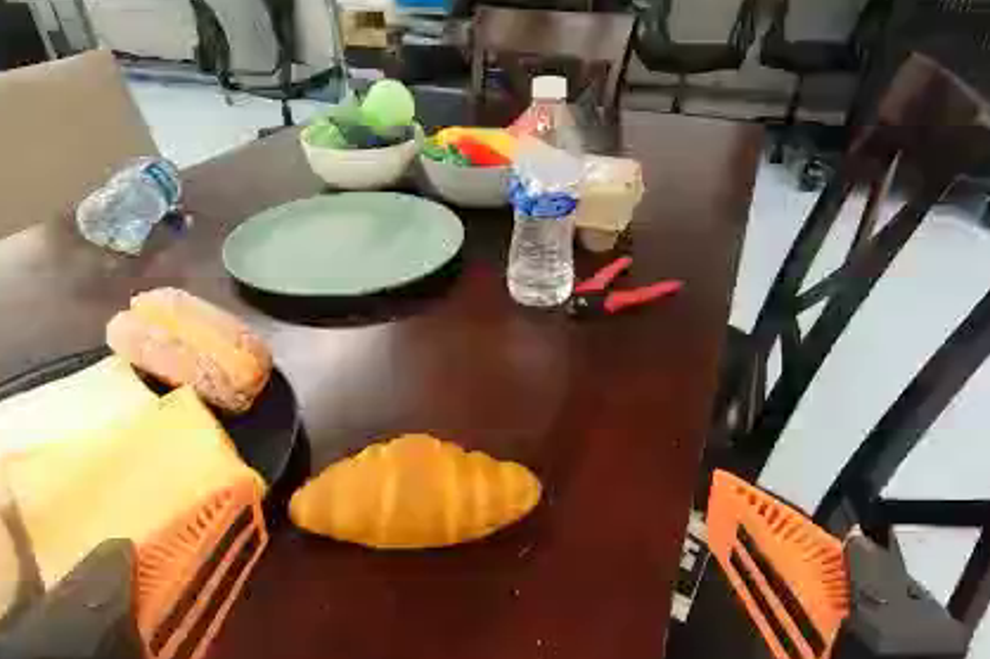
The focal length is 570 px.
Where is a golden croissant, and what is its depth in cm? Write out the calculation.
Pixel: (410, 494)
Opposite edges: (297, 491), (541, 491)
Span in pixels = 541 - 297 = 244 px
Physical span ≈ 13.9 cm
Distance = focal length · physical span / span in pixels = 570 · 13.9 / 244 = 32.5 cm
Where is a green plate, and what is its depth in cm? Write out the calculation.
Pixel: (349, 245)
Opposite edges: (223, 244), (460, 244)
Span in pixels = 460 - 223 = 237 px
Physical span ≈ 24.8 cm
Distance = focal length · physical span / span in pixels = 570 · 24.8 / 237 = 59.6 cm
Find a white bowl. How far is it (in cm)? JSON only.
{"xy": [354, 169], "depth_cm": 72.4}
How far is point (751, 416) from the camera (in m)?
0.852
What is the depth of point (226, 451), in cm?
33.2
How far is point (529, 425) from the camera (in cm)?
40.5
